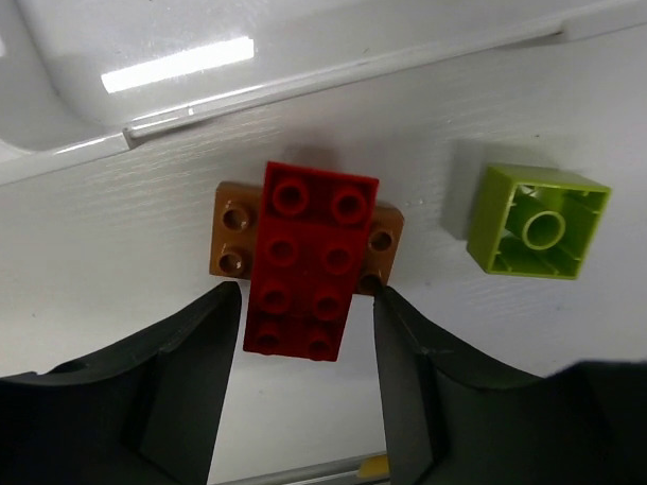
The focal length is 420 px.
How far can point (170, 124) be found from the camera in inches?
5.00

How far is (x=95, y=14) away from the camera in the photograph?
0.116 meters

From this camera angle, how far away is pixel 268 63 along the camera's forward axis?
0.123 m

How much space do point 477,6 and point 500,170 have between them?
48mm

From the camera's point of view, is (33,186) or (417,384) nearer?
(417,384)

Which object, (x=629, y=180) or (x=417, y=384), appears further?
(x=629, y=180)

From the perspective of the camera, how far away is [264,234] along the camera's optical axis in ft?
0.398

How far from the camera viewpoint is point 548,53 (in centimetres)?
12.8

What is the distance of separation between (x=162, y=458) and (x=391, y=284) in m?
0.101

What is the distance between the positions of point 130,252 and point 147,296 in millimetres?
19

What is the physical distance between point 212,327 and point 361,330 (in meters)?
0.069

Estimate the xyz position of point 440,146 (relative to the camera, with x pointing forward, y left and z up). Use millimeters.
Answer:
(139, -39, 32)

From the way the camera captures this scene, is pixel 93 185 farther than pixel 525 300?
No

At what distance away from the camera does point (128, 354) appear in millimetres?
83

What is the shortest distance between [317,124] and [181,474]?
10.4cm

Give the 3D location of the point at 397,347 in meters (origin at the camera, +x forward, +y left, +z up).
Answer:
(0.100, -0.018, -0.025)

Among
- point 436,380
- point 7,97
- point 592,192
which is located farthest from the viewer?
point 592,192

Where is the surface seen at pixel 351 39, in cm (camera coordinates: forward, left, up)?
(12.2, -0.8, 5.9)

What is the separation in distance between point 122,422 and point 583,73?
0.512ft

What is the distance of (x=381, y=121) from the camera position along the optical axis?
0.135 meters

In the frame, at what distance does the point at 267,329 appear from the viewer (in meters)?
0.131

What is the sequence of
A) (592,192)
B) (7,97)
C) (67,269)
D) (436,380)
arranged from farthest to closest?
1. (67,269)
2. (592,192)
3. (7,97)
4. (436,380)

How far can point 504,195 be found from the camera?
128 mm
